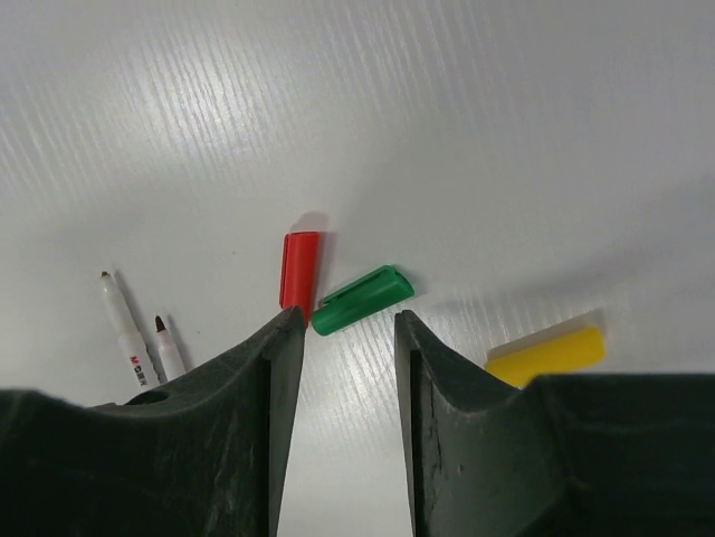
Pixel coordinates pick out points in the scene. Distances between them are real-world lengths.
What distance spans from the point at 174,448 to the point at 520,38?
5.75 inches

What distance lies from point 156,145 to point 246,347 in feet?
0.372

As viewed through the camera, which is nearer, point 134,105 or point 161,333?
point 134,105

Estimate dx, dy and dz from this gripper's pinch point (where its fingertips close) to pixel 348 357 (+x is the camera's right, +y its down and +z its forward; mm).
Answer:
(-4, 22, 35)

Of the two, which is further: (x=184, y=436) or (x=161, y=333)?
(x=161, y=333)

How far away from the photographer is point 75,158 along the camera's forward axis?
0.188 metres

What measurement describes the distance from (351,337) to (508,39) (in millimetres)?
122

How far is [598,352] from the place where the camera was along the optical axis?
0.152 meters

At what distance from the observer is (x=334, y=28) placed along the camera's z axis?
0.150m

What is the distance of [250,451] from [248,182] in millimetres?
113

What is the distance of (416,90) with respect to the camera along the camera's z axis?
14.9cm

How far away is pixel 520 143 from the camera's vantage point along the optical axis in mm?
147

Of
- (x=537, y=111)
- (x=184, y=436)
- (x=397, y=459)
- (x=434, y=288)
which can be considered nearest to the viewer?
(x=184, y=436)

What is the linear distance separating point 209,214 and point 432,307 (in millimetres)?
98

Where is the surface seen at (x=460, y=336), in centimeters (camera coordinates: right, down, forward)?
(3.7, 2.7, 17.0)

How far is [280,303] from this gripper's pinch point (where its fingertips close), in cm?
4.4

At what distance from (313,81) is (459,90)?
0.052 meters

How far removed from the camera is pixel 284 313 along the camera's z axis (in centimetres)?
13.9

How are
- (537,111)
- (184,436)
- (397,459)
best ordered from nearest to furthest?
(184,436) < (537,111) < (397,459)

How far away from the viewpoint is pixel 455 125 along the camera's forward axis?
15.0 centimetres

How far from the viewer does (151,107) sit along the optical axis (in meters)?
0.173

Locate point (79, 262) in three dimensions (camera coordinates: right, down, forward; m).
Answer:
(-0.133, -0.001, 0.202)

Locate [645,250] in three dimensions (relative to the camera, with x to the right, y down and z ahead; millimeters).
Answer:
(94, -5, 147)

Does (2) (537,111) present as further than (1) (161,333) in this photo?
No

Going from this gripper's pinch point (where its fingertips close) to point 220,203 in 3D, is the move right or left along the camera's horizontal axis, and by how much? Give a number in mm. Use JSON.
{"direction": "left", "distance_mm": 56}

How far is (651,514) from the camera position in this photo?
29 mm

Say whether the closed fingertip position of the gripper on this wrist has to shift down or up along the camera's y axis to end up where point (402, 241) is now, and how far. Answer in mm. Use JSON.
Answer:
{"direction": "up", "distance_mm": 26}
